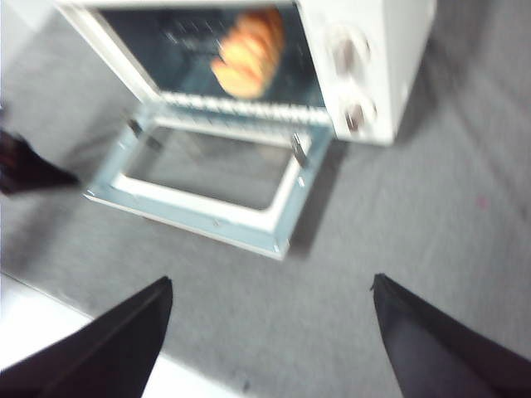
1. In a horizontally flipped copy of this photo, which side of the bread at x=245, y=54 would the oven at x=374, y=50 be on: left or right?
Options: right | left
left
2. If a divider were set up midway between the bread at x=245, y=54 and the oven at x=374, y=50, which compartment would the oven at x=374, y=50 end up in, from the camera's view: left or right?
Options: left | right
right
